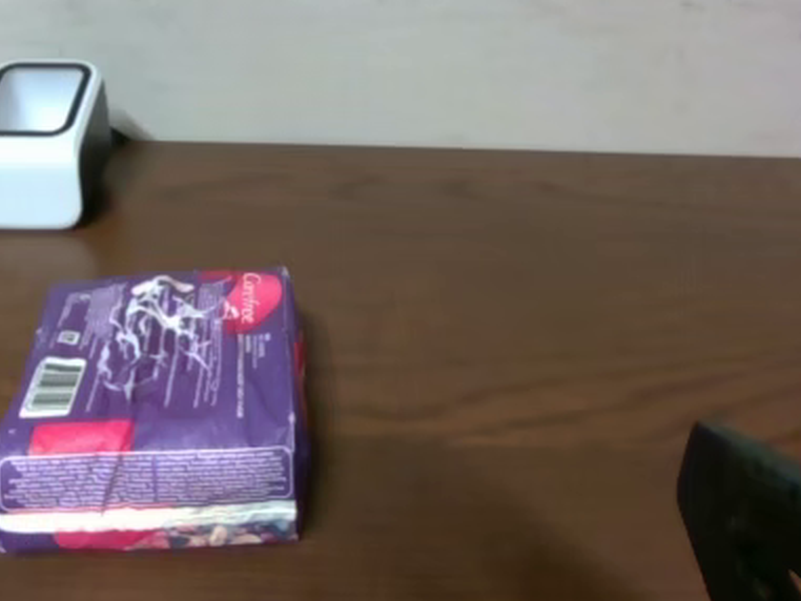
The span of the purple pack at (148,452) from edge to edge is eleven centimetres.
